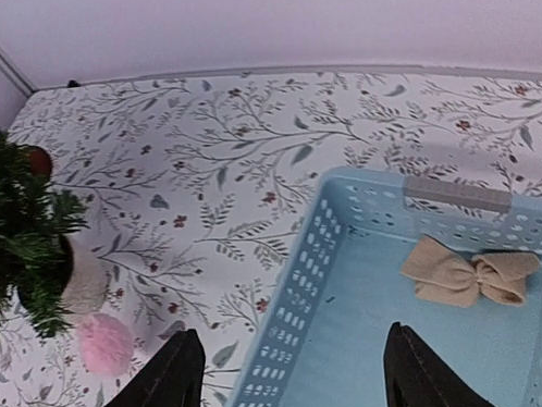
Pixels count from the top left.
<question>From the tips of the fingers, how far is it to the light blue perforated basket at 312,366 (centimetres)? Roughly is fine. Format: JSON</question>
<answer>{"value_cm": 22}</answer>
